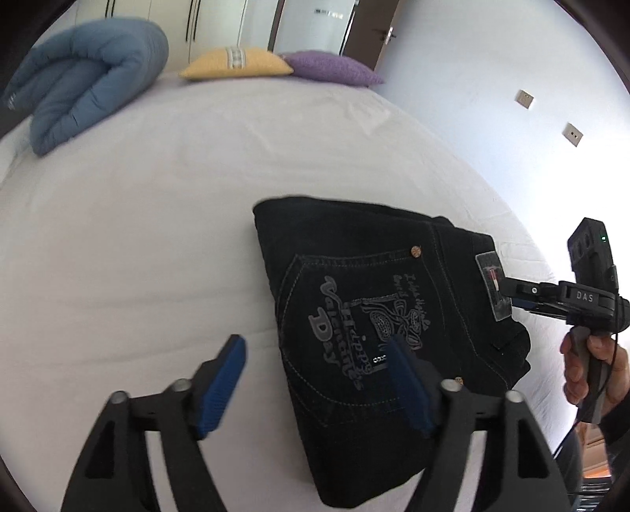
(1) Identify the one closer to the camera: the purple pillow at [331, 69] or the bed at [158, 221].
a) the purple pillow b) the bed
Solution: b
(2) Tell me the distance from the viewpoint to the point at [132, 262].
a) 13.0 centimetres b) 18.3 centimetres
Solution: b
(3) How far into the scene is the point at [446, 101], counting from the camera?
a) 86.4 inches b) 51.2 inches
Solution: b
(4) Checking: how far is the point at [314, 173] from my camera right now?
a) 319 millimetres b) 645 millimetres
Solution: a
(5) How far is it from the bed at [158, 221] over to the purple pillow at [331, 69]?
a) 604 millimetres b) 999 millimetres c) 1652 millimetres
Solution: b
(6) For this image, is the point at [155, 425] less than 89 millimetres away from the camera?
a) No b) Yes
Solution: b
